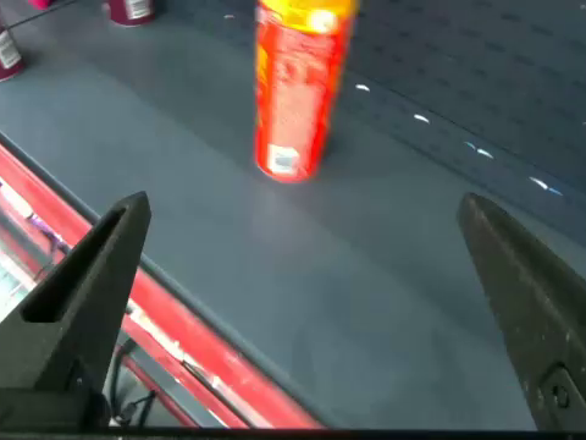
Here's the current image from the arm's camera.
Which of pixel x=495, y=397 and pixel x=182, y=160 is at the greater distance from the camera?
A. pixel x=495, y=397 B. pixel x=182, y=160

B. pixel x=182, y=160

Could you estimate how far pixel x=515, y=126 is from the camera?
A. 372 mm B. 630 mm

A. 372 mm

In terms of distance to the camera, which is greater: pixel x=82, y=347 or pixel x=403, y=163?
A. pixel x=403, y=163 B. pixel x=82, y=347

A. pixel x=403, y=163

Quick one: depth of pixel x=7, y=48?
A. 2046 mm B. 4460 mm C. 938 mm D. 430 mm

D. 430 mm

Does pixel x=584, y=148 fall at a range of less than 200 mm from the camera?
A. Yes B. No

B. No

